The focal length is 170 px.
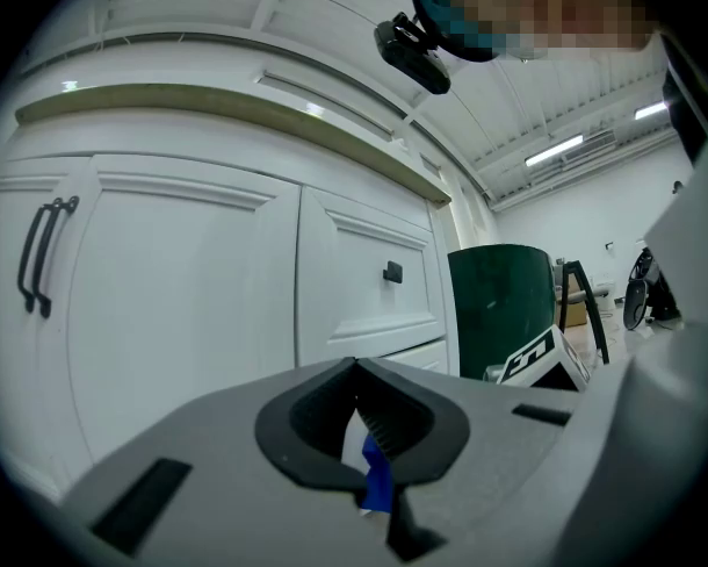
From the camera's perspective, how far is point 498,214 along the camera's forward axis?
3.276m

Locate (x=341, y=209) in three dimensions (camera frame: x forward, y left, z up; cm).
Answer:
(23.6, 1.8, 10.5)

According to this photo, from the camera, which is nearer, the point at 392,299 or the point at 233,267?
the point at 233,267

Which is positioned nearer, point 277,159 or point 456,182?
point 277,159

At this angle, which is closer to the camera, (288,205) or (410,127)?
(288,205)

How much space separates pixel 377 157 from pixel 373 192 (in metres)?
0.069

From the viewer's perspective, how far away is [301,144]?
219mm

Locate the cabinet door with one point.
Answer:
[183,294]

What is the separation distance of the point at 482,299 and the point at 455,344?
308 millimetres

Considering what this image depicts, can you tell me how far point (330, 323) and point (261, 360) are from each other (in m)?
0.084

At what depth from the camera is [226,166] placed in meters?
0.159

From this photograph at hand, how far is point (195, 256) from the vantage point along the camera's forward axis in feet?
0.457

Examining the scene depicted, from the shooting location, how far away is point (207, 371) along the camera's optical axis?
0.425 ft

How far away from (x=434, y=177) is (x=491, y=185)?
4165 mm

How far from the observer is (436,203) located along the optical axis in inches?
15.84

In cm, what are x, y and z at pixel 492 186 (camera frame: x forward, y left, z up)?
(286.8, -300.4, 208.1)

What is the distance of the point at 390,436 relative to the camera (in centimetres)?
7.5

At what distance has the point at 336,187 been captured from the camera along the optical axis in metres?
0.240
